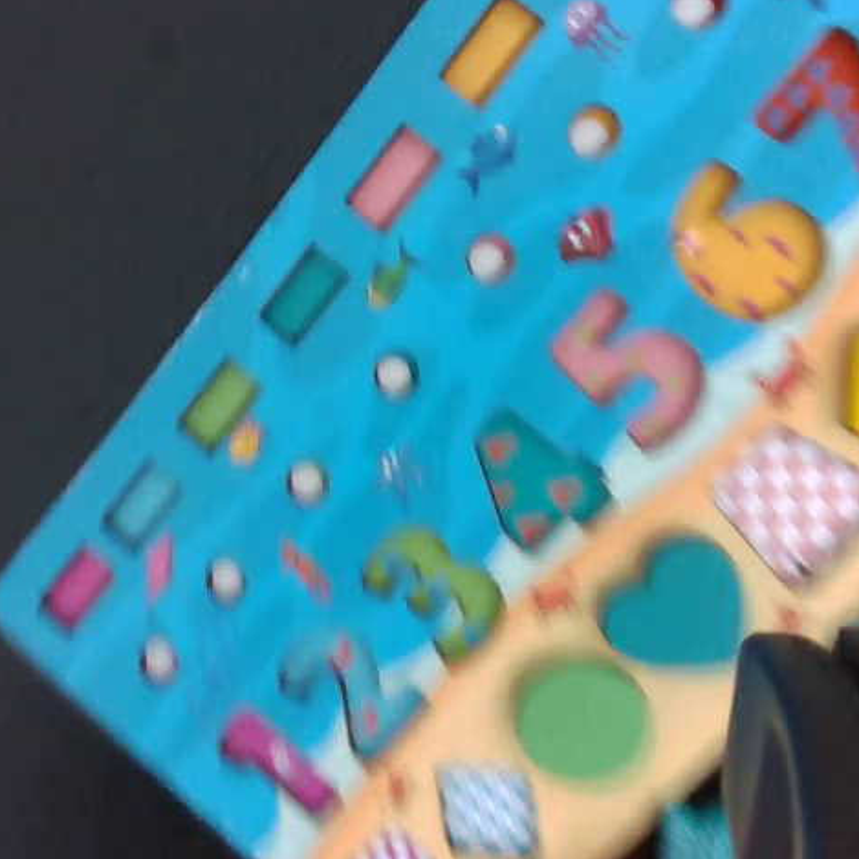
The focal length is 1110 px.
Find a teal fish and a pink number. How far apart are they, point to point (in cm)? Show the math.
Teal fish: pixel (389, 279), depth ~ 28.2 cm
Pink number: pixel (601, 367), depth ~ 27.2 cm
Difference across the image ~ 5.7 cm
Depth difference = 28.2 - 27.2 = 1.0 cm
Total distance = sqrt(difference across the image**2 + depth difference**2) = sqrt(5.7**2 + 1.0**2) = 5.8 cm
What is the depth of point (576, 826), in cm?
28.1
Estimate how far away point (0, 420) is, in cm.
30.4
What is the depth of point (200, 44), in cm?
28.2
